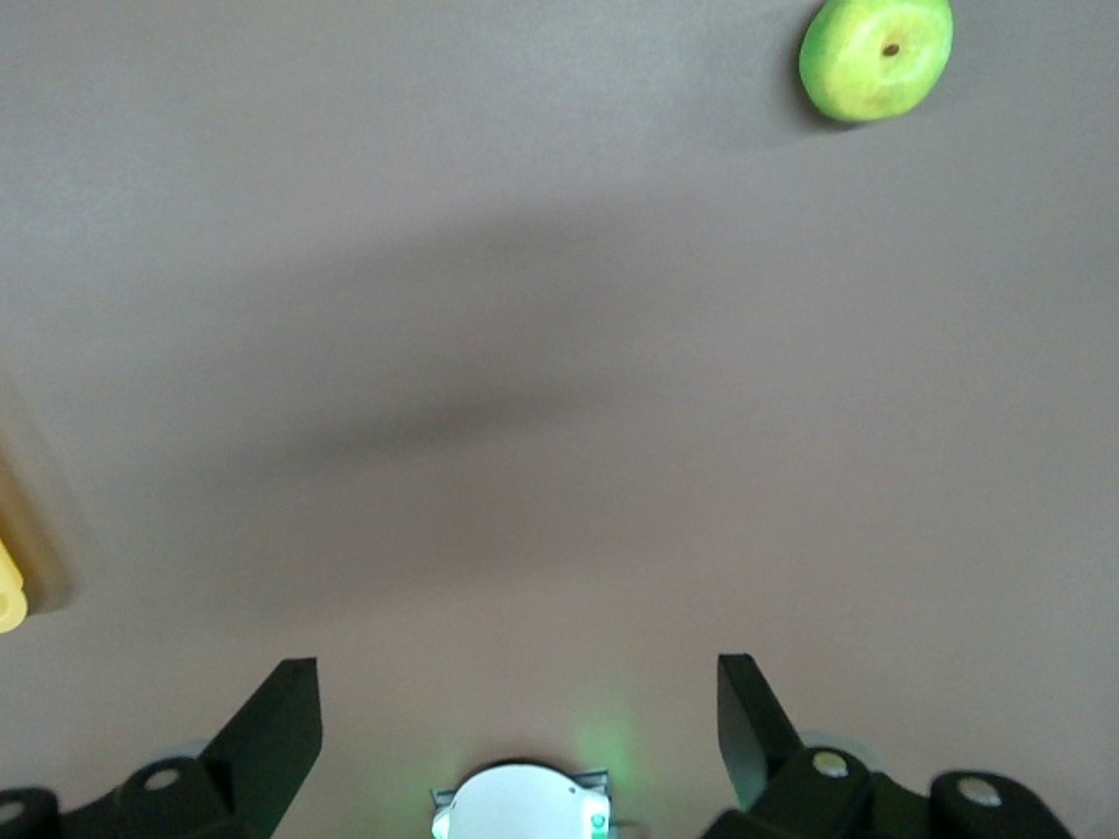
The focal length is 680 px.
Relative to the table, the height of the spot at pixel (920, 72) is 2.5 in.
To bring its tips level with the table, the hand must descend 14.6 in.
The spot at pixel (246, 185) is 0.0 in above the table.
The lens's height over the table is 19.6 in.
